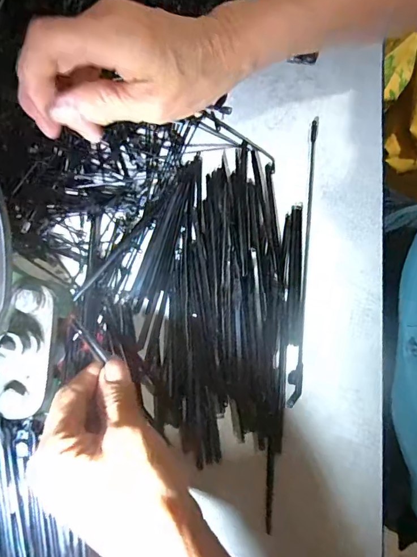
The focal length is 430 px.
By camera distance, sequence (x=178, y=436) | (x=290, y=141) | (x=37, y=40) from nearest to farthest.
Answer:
(x=37, y=40) < (x=178, y=436) < (x=290, y=141)

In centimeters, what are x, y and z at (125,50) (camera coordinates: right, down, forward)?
(-4.0, -10.9, 20.5)

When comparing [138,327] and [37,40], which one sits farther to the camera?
[138,327]

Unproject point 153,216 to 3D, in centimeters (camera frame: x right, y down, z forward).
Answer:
(-4.0, -4.7, 32.2)

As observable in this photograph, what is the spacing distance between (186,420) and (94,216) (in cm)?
16.0

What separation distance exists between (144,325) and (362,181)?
0.618 feet

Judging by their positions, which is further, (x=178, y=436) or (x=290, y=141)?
(x=290, y=141)

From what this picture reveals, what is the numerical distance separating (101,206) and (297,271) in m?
0.152

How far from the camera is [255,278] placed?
12.02 inches

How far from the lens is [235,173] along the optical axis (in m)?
0.322

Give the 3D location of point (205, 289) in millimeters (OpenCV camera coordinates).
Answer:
(-2, 7, 310)

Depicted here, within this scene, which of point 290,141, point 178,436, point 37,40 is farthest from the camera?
point 290,141

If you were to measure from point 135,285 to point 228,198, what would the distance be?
93 millimetres

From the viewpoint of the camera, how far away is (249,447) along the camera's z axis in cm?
29.1

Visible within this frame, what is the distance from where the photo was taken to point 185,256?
0.314m

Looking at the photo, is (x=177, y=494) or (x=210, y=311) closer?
(x=177, y=494)

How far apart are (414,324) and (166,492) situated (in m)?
0.171

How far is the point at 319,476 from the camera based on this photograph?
28.9 centimetres

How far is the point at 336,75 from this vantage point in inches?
12.63

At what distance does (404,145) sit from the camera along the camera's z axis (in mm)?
771

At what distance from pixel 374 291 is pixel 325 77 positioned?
0.169 meters

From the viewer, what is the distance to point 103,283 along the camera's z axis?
31.4cm

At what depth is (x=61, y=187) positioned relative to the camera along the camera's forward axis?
330 millimetres
